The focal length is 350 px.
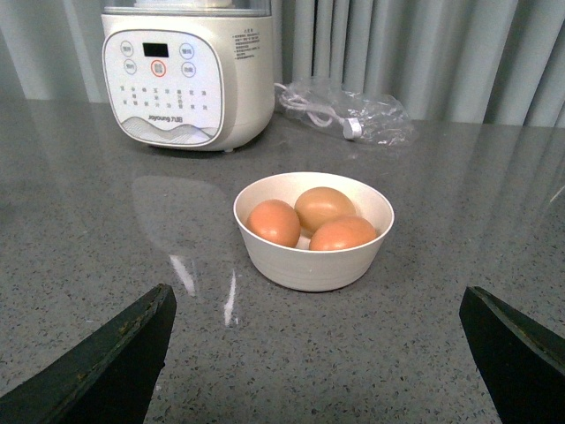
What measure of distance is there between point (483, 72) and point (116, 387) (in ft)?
2.35

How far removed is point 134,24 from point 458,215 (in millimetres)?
397

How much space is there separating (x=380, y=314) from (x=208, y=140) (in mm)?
295

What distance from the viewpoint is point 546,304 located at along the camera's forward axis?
0.25 metres

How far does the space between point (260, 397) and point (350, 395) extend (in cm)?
4.7

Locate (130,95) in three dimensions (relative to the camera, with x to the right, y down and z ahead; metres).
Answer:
(-0.183, -0.144, 0.417)

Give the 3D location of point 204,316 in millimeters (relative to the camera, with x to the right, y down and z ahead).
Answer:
(-52, 66, 231)

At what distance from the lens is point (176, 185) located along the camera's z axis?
0.39 m

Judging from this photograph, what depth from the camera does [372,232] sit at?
0.25m

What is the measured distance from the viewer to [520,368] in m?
0.08

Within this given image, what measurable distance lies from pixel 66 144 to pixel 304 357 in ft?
1.58

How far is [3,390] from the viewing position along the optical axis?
184 mm

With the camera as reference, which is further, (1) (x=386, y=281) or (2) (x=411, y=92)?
(2) (x=411, y=92)

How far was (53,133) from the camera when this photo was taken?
1.781 feet

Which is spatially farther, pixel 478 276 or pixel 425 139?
pixel 425 139

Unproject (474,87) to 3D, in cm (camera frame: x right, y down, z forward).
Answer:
(34.2, -23.2, 62.4)

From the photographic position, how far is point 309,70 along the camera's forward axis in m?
0.63

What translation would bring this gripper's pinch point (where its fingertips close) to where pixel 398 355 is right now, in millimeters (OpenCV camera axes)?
(60, 60, 107)

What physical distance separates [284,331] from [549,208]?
1.073ft

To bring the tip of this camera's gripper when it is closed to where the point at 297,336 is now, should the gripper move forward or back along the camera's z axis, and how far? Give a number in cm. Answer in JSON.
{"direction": "forward", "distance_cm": 11.8}

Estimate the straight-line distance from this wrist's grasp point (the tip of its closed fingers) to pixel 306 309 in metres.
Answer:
0.14

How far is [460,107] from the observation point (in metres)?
0.65

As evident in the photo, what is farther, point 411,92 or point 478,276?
point 411,92

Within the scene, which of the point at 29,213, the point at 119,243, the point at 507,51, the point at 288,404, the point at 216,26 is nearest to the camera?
the point at 288,404

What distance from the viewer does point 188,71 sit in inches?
15.35

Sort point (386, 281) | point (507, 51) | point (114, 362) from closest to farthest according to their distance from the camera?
1. point (114, 362)
2. point (386, 281)
3. point (507, 51)

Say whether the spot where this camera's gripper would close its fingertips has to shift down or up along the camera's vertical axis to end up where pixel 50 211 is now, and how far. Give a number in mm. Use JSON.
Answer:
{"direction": "up", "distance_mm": 27}
